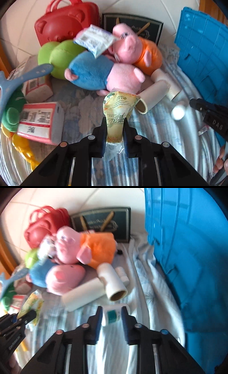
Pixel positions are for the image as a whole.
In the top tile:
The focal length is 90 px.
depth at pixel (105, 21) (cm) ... 30.5
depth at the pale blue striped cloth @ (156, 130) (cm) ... 18.0
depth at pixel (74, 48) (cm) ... 20.9
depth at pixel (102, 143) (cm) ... 7.0
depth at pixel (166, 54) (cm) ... 39.0
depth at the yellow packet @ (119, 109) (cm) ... 10.4
